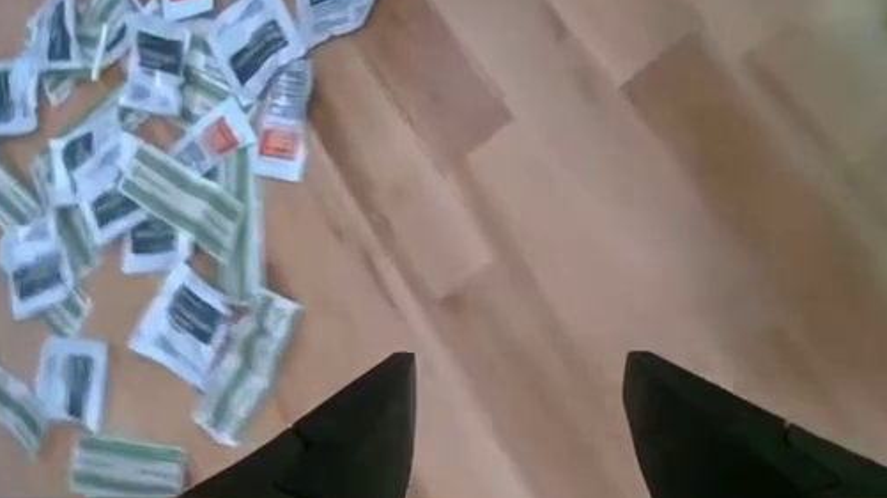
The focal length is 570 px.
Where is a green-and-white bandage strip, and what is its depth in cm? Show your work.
Position in the image: (241, 268)
Endpoints: (239, 151), (239, 300)
Size in pixels = 300 - 151 = 149 px
Physical size ≈ 8.2 cm
Distance from the camera = focal length × physical size / size in pixels = 570 × 8.2 / 149 = 31.4 cm
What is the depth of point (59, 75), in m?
0.36
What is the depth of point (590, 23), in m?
0.26
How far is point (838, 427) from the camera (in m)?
0.21
